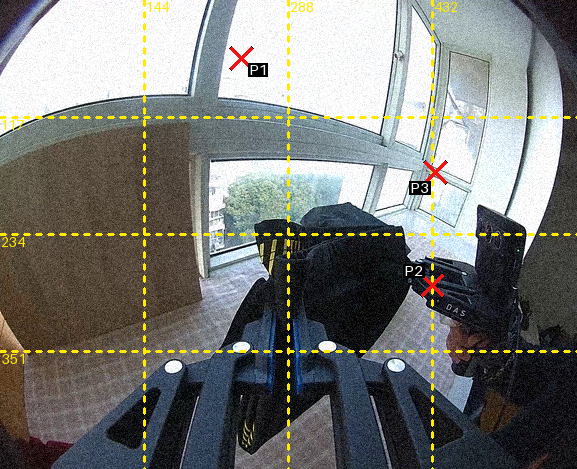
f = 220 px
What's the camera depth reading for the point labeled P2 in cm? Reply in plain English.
The camera is separated from the point labeled P2 by 17.7 cm.
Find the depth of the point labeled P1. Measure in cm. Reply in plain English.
The camera's distance to the point labeled P1 comes out to 36.5 cm.
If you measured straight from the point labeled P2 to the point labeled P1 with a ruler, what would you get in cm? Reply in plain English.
The estimated distance from the point labeled P1 to the point labeled P2 is 55.5 cm.
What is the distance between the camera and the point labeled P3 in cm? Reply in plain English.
The distance between the lens and the point labeled P3 is 137.3 cm.
